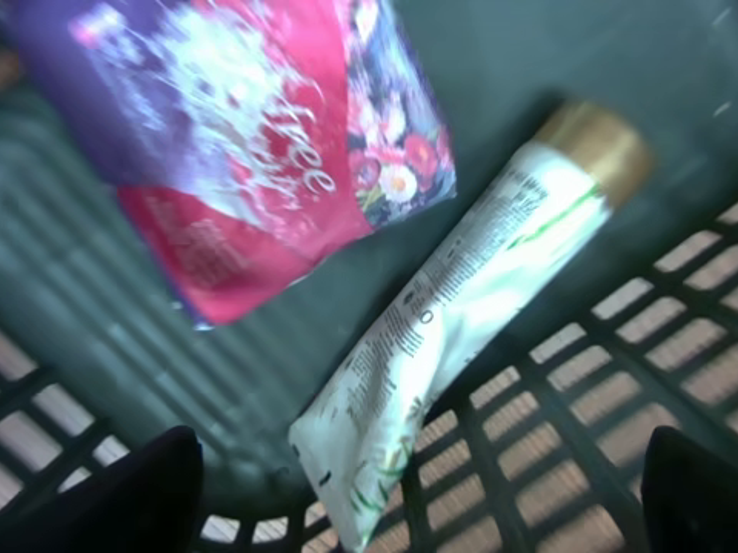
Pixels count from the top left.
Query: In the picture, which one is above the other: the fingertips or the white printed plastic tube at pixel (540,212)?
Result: the white printed plastic tube at pixel (540,212)
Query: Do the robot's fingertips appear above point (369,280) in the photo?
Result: no
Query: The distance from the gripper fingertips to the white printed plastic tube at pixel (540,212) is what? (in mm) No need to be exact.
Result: 129
